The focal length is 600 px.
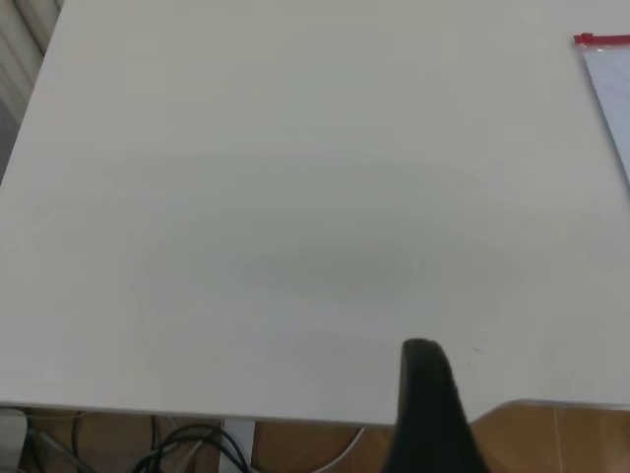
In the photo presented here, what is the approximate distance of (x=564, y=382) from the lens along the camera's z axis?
1.480 feet

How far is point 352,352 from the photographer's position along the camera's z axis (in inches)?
18.31

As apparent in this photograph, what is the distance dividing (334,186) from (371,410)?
0.649 ft

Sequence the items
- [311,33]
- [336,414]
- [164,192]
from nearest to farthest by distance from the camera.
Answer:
[336,414], [164,192], [311,33]

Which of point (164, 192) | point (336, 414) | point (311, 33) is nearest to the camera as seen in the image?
point (336, 414)

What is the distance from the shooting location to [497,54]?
59.7 centimetres

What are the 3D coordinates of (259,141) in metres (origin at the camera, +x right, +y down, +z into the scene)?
(-0.058, -0.095, 0.560)

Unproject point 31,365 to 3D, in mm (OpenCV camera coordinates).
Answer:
(-223, 94, 469)

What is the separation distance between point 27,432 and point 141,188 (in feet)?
2.72

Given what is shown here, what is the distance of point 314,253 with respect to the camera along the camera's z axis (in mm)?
506

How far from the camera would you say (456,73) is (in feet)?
1.93

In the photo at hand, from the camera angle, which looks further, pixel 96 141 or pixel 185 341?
pixel 96 141

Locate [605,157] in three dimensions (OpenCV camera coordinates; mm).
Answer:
(252, -77, 540)

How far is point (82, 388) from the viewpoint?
45.9 centimetres

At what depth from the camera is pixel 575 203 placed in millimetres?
521

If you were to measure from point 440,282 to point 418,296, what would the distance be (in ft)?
0.07

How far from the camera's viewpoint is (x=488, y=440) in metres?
1.15

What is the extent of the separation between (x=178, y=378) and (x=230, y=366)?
40 mm

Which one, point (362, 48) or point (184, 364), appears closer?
point (184, 364)

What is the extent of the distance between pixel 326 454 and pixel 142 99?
78.6 centimetres

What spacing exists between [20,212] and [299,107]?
0.27 m

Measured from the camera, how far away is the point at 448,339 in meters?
0.47

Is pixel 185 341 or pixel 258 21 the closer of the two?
pixel 185 341
